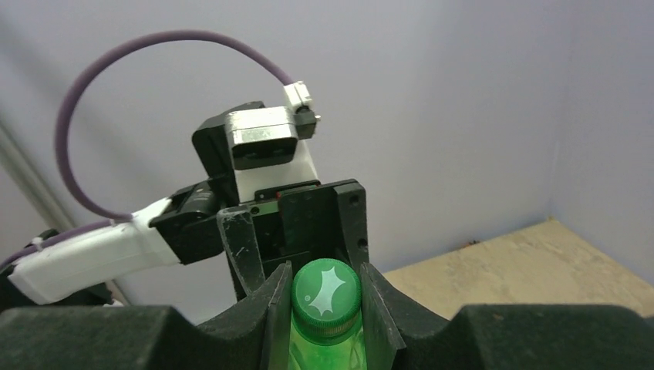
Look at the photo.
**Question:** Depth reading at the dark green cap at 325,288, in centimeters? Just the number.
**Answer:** 12.7

